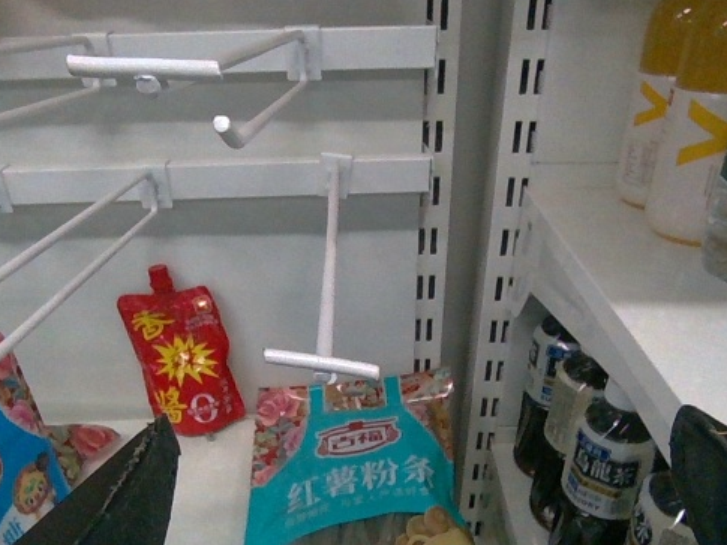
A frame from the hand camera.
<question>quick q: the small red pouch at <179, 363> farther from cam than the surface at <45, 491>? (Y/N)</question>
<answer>Y</answer>
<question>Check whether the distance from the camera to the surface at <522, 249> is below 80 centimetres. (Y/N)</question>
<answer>Y</answer>
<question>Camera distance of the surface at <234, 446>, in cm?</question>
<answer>It's roughly 58.4 centimetres from the lens.</answer>
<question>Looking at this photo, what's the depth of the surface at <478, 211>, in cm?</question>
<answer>58.0 centimetres.</answer>
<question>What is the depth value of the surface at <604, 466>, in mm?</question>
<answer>About 428 millimetres.</answer>
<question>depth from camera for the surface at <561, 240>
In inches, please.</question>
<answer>Maybe 17.2 inches.</answer>
